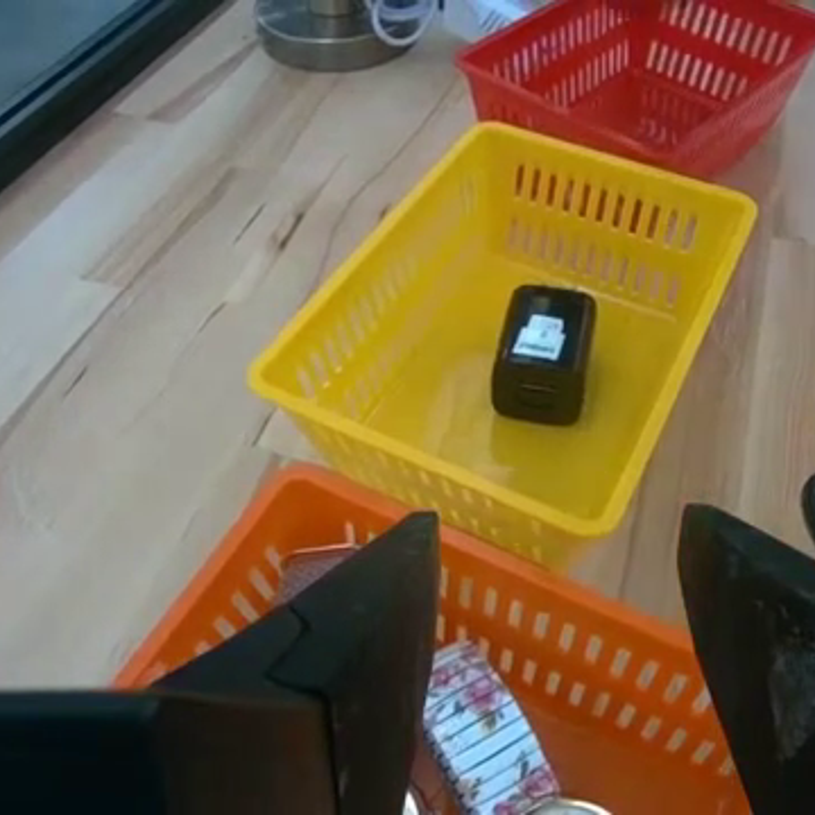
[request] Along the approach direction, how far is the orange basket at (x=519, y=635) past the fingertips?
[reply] 0.061 m
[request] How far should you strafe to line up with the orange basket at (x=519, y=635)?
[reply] left: 0.006 m
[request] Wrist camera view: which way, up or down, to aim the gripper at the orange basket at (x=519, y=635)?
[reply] down
